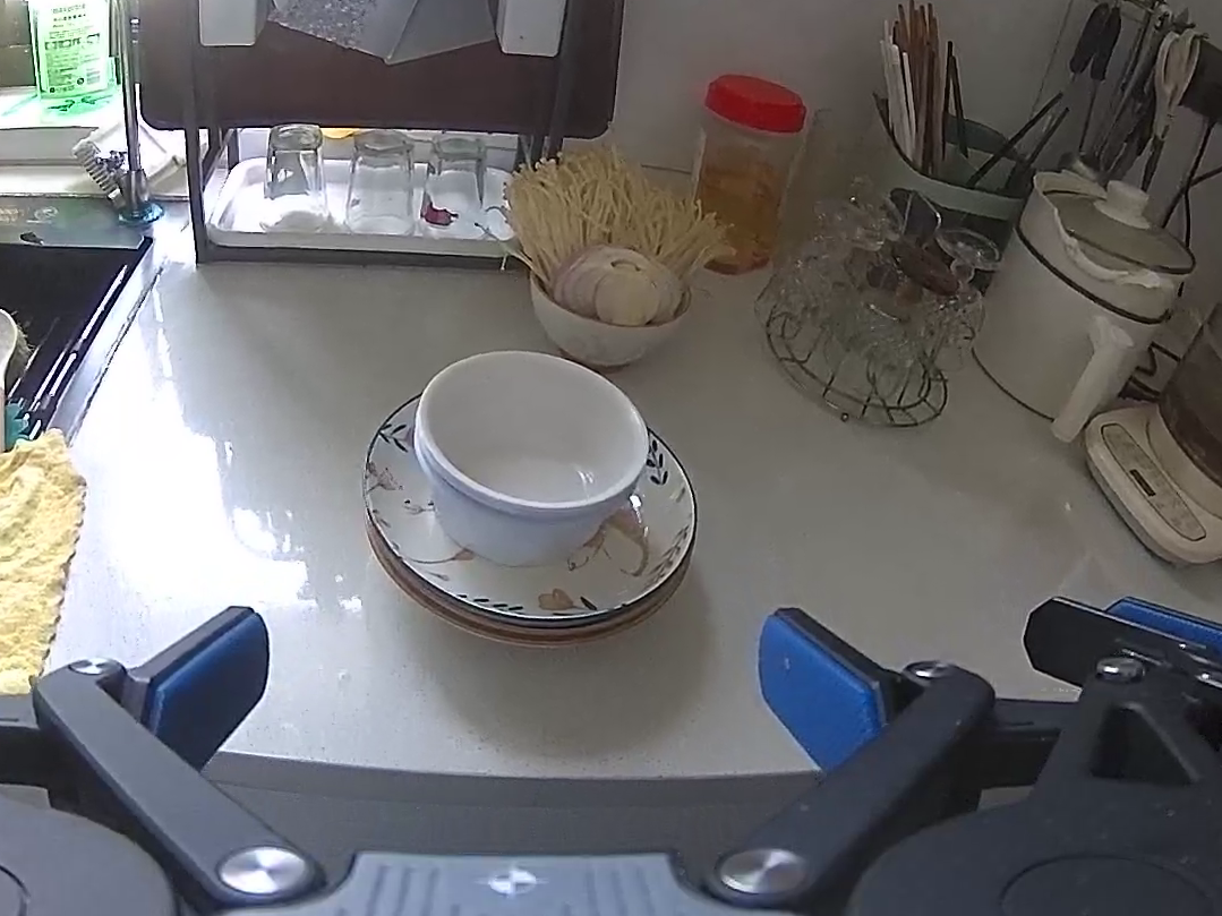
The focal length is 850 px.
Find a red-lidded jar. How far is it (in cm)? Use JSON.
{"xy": [753, 127], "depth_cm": 69.3}
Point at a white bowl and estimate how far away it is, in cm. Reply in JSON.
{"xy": [532, 450], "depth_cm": 48.8}
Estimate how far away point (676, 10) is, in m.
0.711
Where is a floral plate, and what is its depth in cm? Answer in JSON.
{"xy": [640, 547], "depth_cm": 47.1}
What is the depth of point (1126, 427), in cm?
63.2
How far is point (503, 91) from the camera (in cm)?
64.4
